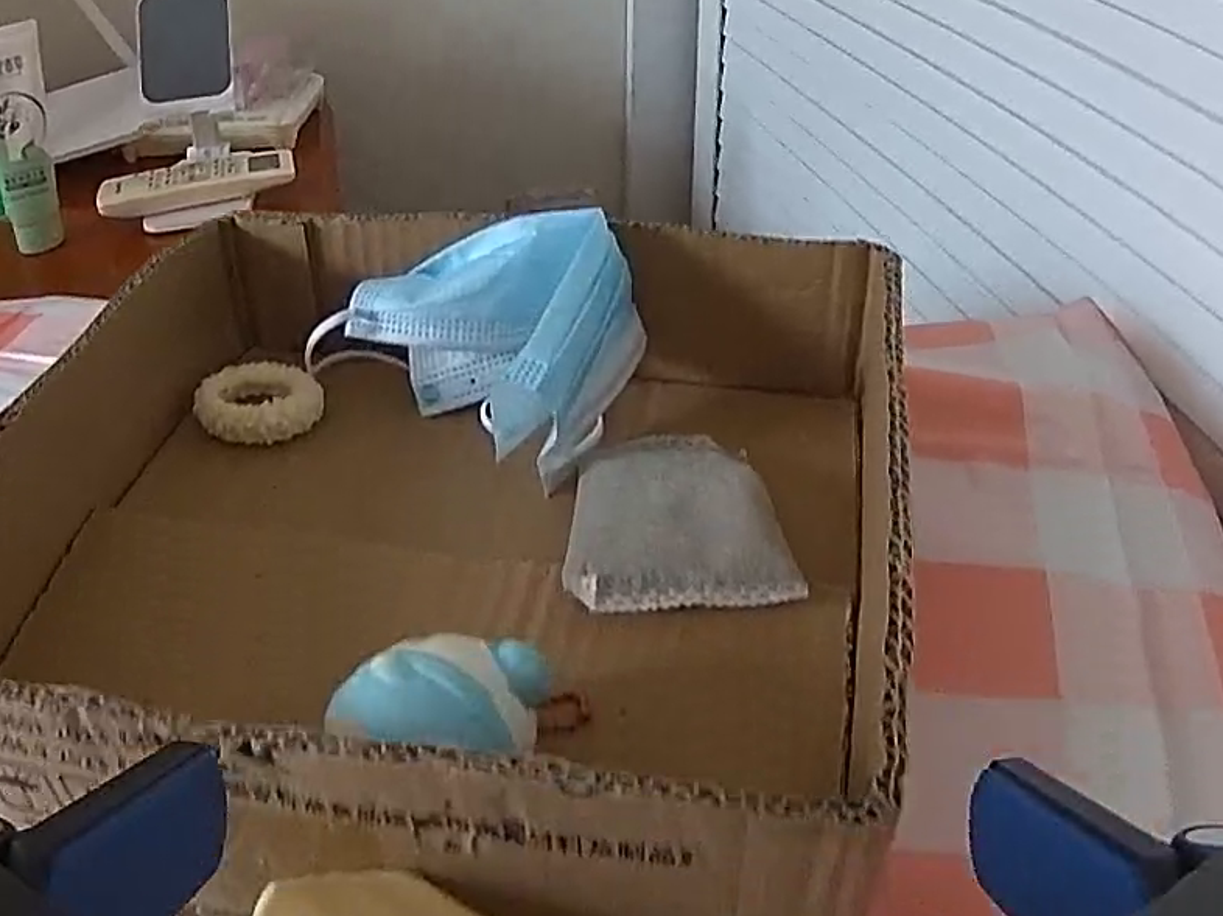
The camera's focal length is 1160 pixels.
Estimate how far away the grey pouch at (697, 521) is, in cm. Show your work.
True size: about 5.9 cm
Opposite edges: (572, 528), (775, 518)
Apparent size = sqrt((775 - 572)^2 + (528 - 518)^2) = 203 px
Depth = focal length * true size / apparent size = 1160 * 5.9 / 203 = 33.7 cm
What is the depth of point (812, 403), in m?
0.419
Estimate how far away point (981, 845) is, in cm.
13.2
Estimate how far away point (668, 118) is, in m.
1.035
